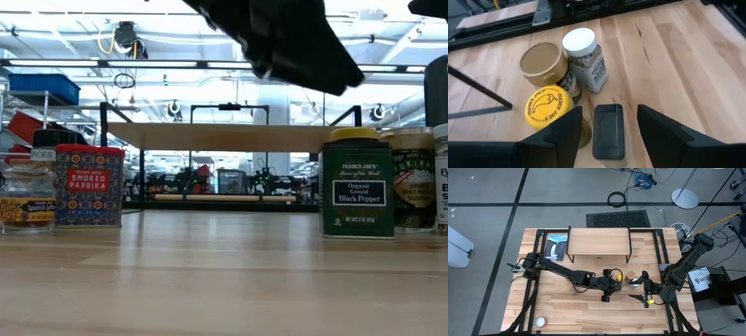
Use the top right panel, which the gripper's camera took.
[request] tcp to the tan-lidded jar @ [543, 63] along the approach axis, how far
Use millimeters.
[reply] Around 88 mm forward.
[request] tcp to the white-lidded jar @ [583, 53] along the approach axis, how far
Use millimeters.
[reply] Around 101 mm forward.
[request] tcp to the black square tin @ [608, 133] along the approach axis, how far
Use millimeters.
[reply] Around 30 mm forward.
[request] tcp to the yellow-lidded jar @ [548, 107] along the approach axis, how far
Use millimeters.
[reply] Around 36 mm forward.
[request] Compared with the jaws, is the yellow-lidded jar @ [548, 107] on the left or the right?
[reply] Left, no doubt.
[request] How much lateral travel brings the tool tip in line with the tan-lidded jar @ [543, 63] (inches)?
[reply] Maybe 3.1 in to the left.
